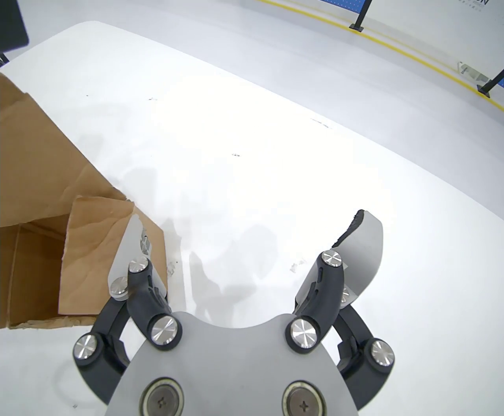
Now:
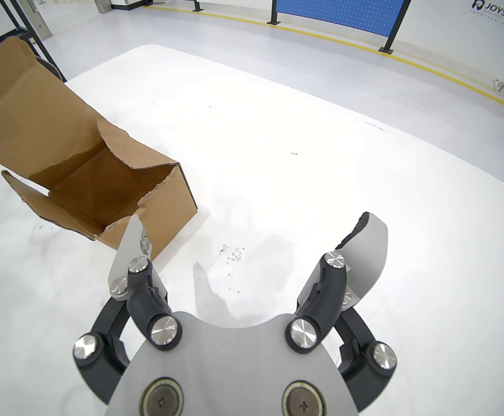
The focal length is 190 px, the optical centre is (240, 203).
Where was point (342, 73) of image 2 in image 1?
[312, 50]
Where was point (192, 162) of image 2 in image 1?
[129, 165]
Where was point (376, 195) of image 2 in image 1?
[316, 196]
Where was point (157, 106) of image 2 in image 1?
[92, 98]
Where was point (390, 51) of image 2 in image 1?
[360, 28]
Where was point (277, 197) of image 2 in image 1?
[218, 202]
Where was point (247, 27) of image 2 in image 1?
out of view
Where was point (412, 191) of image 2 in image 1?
[351, 190]
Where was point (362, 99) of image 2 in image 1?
[331, 79]
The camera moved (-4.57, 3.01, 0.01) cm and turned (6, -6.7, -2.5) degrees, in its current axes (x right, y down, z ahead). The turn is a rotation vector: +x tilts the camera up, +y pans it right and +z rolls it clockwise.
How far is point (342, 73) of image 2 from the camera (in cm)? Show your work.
Same point in image 1: (312, 50)
Lens distortion: too large to triangulate
Depth by eye: about 155.0 cm
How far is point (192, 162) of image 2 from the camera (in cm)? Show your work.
Same point in image 1: (129, 165)
Lens distortion: small
Without the rotation = (129, 165) rotated by (-6, 6.7, 2.5) degrees = (160, 183)
Shift in x = 160 - 192 = -32 px
Pixels from centre = 160 - 240 = -80 px
Depth = (focal length * move right - pixels from centre * move ahead) / shift = (190 * (-4.57) - (-80) * 0.01) / (-32) = (-868.3 - (-0.8)) / (-32) = -867.5 / (-32) = 27.1 cm
